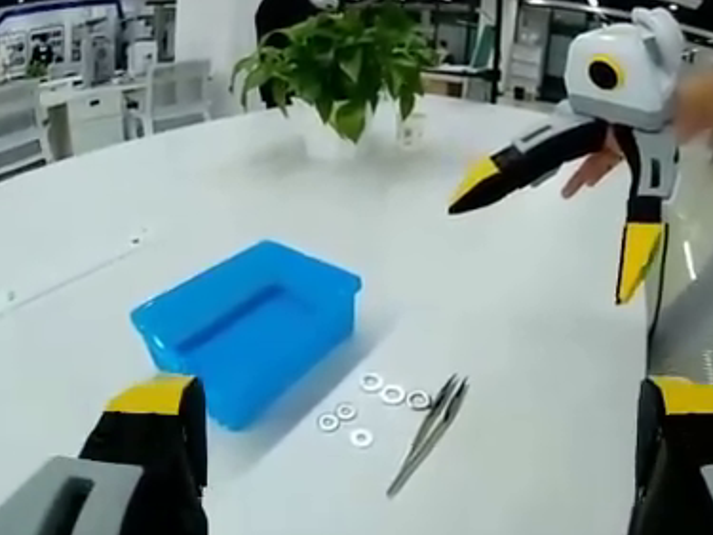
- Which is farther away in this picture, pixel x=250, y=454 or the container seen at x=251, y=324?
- It would be the container seen at x=251, y=324.
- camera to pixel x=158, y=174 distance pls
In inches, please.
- Roughly 28.4 in.
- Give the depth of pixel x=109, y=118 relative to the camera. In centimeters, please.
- 215.0 cm from the camera.
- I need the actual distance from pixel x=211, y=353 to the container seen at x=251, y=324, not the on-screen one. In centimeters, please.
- It comes to 5.0 cm.
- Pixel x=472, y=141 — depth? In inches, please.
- About 39.2 in from the camera.
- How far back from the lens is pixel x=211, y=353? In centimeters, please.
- 32.6 cm.
